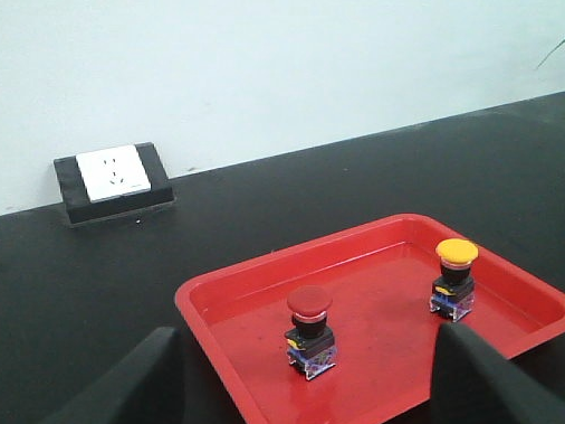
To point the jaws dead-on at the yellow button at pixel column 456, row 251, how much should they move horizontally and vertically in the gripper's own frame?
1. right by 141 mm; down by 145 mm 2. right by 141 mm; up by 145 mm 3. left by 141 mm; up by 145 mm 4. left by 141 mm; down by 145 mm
1
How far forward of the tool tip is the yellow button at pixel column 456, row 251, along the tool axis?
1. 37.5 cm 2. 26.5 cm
1
